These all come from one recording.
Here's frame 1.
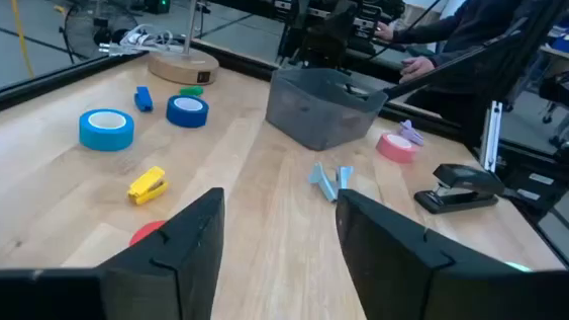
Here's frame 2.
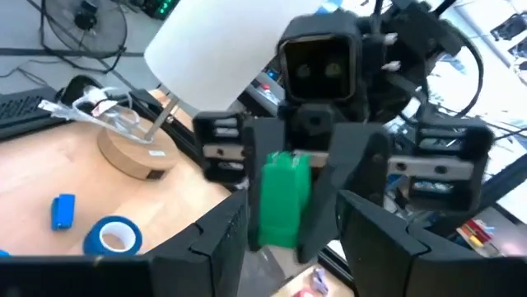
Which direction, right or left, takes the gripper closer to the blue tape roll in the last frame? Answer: Left.
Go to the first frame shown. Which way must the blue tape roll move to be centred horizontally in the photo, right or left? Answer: Right.
